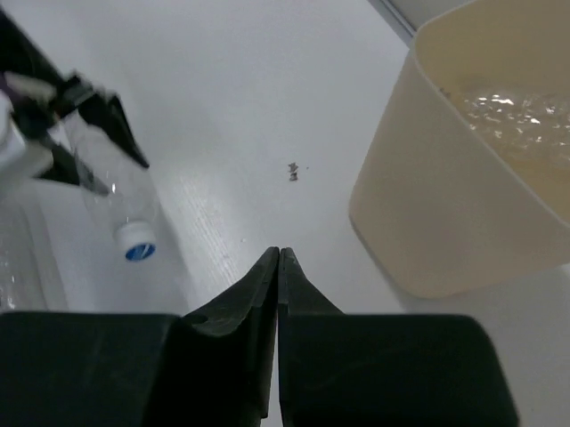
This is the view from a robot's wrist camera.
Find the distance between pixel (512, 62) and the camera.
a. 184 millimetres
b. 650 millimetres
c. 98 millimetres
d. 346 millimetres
d. 346 millimetres
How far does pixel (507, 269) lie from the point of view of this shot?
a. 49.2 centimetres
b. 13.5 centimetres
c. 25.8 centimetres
c. 25.8 centimetres
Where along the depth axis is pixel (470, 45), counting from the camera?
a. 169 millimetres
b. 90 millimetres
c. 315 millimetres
c. 315 millimetres
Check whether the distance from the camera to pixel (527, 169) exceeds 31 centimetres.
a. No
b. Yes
b. Yes
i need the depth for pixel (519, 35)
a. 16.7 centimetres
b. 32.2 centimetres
b. 32.2 centimetres
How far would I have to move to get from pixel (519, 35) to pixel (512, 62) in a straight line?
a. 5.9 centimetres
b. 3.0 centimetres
b. 3.0 centimetres
